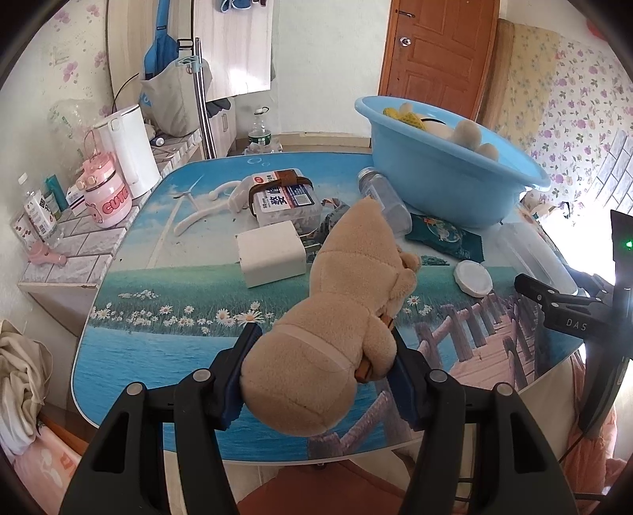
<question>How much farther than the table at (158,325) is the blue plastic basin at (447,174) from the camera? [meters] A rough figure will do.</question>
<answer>0.04</answer>
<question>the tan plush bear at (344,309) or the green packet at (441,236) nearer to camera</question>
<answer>tan plush bear</answer>
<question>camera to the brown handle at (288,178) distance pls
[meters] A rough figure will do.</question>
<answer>0.21</answer>
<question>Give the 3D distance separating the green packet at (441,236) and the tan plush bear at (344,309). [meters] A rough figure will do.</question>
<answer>0.16</answer>
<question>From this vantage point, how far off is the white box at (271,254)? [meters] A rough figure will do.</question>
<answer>0.16</answer>
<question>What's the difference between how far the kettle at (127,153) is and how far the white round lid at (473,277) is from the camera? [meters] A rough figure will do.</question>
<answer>0.17</answer>
